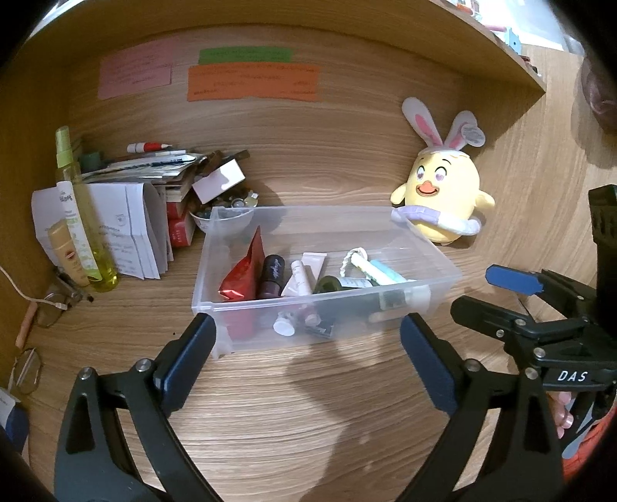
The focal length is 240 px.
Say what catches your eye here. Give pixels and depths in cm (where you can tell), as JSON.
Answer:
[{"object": "clear plastic bin", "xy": [332, 309]}, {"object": "tall green spray bottle", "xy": [83, 216]}, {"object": "dark nail-polish bottle", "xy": [272, 276], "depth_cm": 25.6}, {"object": "red pouch", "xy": [243, 276], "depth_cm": 21.0}]

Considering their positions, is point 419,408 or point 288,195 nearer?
point 419,408

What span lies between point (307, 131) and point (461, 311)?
0.356 meters

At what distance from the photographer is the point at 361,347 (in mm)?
226

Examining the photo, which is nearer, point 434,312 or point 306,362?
point 306,362

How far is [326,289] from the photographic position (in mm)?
233

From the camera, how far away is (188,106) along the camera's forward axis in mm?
290

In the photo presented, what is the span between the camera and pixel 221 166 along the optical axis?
30.2 centimetres

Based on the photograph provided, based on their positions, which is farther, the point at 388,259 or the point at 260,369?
the point at 388,259

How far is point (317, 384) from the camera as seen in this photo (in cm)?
18.9

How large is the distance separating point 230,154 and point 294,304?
296 mm

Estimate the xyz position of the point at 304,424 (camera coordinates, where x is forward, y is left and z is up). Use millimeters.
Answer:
(156, 4, -142)

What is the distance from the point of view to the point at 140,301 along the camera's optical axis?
23.5 centimetres

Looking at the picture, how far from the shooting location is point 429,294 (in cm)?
21.9

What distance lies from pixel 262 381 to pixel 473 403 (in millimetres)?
183

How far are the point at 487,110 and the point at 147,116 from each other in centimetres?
61.5

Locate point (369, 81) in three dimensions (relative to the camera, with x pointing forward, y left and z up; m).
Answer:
(0.331, -0.108, 0.297)

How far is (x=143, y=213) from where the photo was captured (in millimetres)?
213
